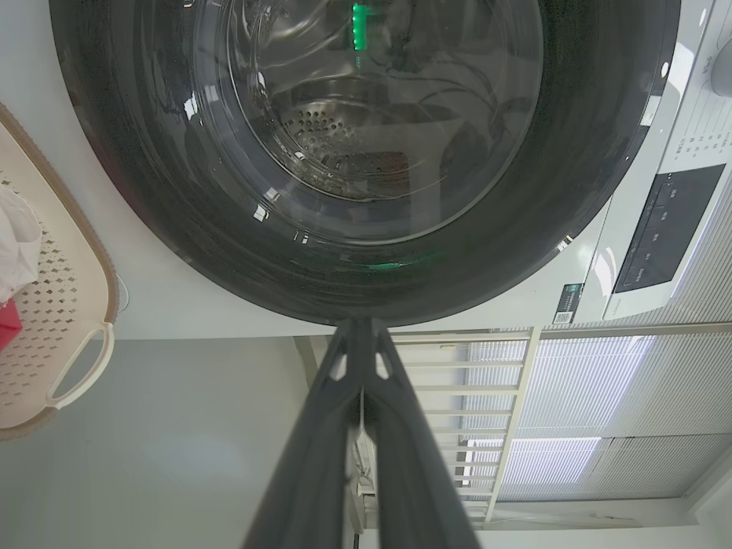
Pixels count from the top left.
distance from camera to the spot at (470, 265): 42.5 cm
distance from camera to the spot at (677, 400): 197.8 cm
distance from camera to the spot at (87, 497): 57.9 cm
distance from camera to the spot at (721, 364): 182.2 cm
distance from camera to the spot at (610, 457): 227.5 cm
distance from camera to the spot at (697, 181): 39.0 cm
